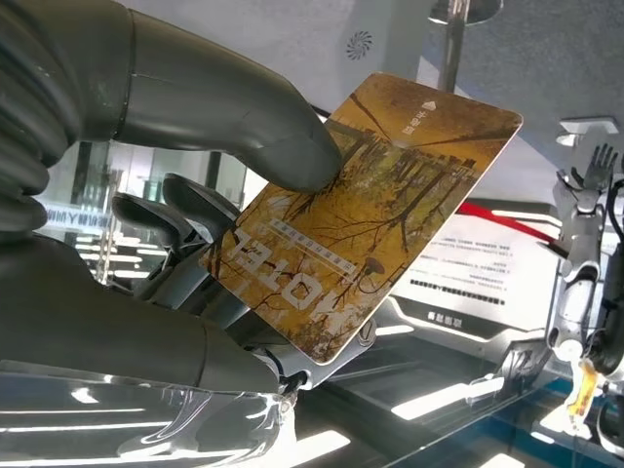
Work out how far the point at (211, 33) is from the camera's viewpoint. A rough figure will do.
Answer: I'd say 2.7 metres.
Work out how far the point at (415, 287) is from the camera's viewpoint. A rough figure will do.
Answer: I'd say 8.1 metres.
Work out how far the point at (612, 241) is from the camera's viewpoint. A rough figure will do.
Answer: I'd say 1.6 metres.
